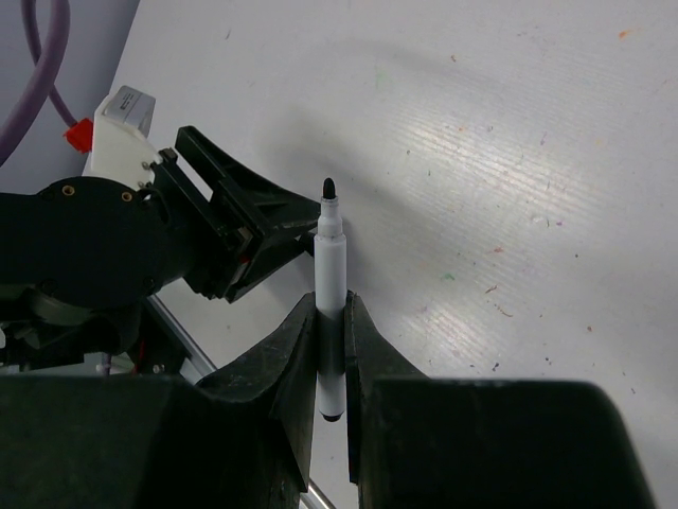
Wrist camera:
At what distance from the camera does the point at column 468, row 120 appear?
A: 7 inches
B: 12 inches
C: 19 inches
=> B
Estimate the distance between the camera and the point at column 89, row 27.
A: 22 inches
B: 42 inches
=> A
Order the point at column 131, row 95 and the point at column 567, row 304 by distance to the camera: which is closest?
A: the point at column 567, row 304
B: the point at column 131, row 95
=> A
Find out if the point at column 143, row 275 is farther than 4 inches from the camera
A: Yes
B: No
=> A
What's the camera depth reading for the point at column 75, row 157?
A: 25 inches
B: 14 inches
=> A
